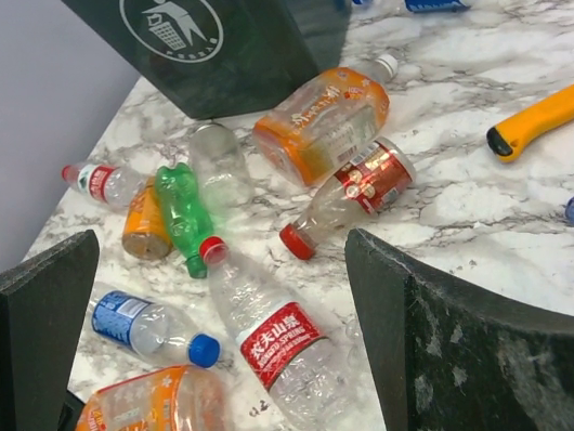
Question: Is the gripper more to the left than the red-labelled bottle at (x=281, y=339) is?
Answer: Yes.

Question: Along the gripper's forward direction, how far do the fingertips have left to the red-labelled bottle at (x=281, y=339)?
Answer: 5.3 cm.

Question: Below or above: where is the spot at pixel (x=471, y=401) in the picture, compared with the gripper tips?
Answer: Below.

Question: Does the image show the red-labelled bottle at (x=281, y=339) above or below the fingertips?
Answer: Below.

